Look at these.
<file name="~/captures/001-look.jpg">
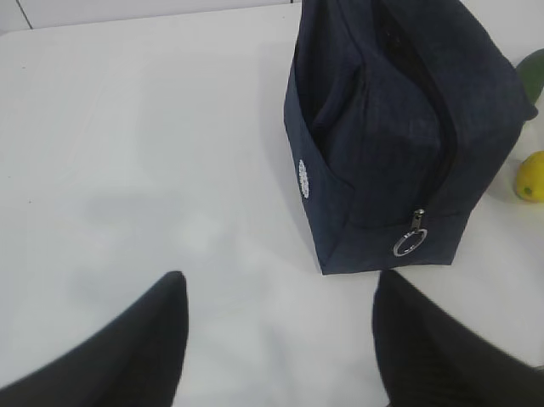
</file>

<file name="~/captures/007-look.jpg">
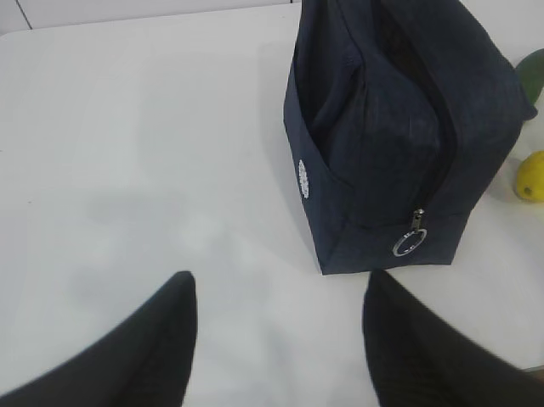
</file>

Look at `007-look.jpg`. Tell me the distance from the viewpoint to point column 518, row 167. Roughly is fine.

439 mm

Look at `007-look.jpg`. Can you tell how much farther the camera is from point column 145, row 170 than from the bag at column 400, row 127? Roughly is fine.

194 mm

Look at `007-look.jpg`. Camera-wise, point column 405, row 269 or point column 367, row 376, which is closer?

Point column 367, row 376

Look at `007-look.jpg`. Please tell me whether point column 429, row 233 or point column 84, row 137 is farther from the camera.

Point column 84, row 137

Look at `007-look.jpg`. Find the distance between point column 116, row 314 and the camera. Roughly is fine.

350 mm

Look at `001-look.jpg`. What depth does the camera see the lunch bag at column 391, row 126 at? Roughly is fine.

246 mm

